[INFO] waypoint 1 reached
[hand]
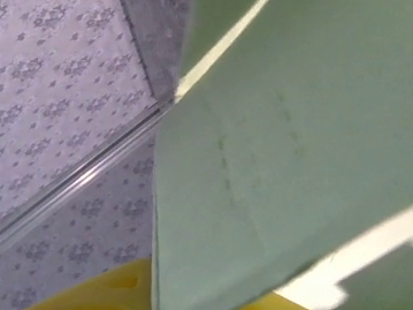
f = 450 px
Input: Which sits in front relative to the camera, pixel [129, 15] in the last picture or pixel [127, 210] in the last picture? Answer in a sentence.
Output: Of the two, pixel [129, 15] in the last picture and pixel [127, 210] in the last picture, the one nearest the camera is pixel [129, 15] in the last picture.
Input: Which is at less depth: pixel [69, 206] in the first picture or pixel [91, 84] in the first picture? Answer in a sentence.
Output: Of pixel [69, 206] in the first picture and pixel [91, 84] in the first picture, nearest the camera position is pixel [91, 84] in the first picture.
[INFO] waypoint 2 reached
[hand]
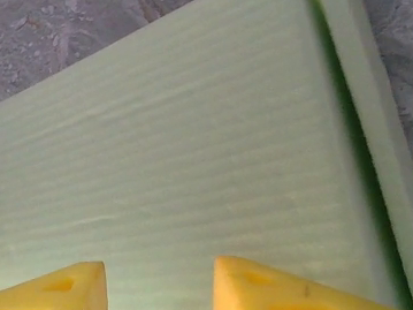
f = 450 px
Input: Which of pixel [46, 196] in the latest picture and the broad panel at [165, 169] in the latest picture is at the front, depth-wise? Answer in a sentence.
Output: Pixel [46, 196] in the latest picture and the broad panel at [165, 169] in the latest picture differ in depth, and the closer of them is the broad panel at [165, 169] in the latest picture.
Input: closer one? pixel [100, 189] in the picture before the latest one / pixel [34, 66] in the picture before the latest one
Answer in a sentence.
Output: Of pixel [100, 189] in the picture before the latest one and pixel [34, 66] in the picture before the latest one, the shallower in depth is pixel [34, 66] in the picture before the latest one.
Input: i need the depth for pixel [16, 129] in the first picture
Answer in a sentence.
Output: The depth of pixel [16, 129] in the first picture is 68.6 cm.
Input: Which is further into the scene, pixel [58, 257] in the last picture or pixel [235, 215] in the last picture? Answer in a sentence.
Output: Between pixel [58, 257] in the last picture and pixel [235, 215] in the last picture, the greater distance from the camera belongs to pixel [58, 257] in the last picture.
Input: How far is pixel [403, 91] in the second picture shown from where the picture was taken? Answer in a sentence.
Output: Pixel [403, 91] in the second picture shown lies at roughly 13.3 cm from the camera.
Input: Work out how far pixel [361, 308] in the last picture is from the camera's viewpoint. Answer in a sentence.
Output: The estimated depth of pixel [361, 308] in the last picture from the camera is 7.4 cm.
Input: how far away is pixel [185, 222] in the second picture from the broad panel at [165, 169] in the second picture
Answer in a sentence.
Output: The 3D distance between the broad panel at [165, 169] in the second picture and pixel [185, 222] in the second picture comes to 1.4 cm.
